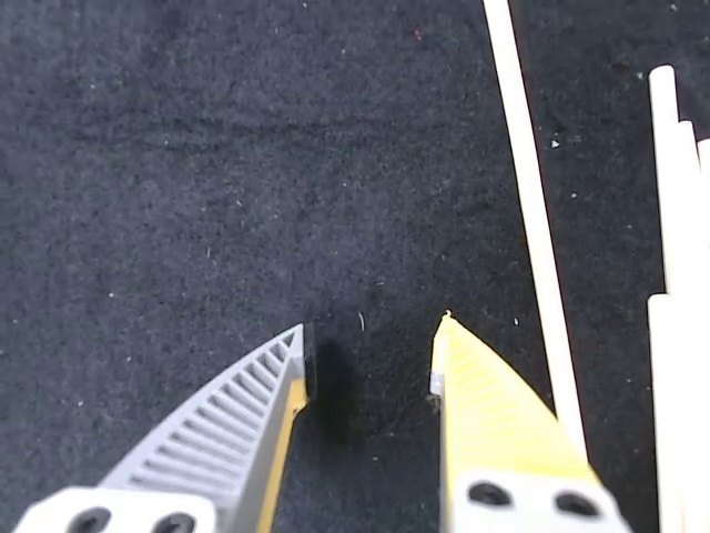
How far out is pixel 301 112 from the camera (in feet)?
0.466

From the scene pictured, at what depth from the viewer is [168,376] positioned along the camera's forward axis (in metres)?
0.135

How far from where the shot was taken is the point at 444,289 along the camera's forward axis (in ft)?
0.454

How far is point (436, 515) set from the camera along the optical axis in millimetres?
133

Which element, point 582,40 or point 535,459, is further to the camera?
point 582,40

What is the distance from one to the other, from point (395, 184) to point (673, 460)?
107mm

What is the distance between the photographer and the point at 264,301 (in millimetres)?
137

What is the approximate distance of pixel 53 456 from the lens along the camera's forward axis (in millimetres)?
132

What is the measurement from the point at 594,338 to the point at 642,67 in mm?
80

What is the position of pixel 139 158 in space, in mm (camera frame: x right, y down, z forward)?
(-60, -30, 140)

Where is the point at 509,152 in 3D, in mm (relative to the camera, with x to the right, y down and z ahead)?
(44, -32, 142)

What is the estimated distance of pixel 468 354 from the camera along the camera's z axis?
4.49 inches

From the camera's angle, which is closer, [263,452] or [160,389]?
[263,452]

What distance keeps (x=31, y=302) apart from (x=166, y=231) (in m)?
0.041

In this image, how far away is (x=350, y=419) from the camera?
0.135 metres

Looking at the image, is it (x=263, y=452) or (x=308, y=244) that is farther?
(x=308, y=244)

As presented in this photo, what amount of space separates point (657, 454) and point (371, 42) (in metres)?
0.140

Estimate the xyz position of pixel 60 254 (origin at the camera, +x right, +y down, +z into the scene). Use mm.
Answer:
(-80, -3, 137)

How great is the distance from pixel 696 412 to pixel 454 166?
9.5 cm

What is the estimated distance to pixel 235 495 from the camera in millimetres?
79

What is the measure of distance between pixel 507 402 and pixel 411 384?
40 mm
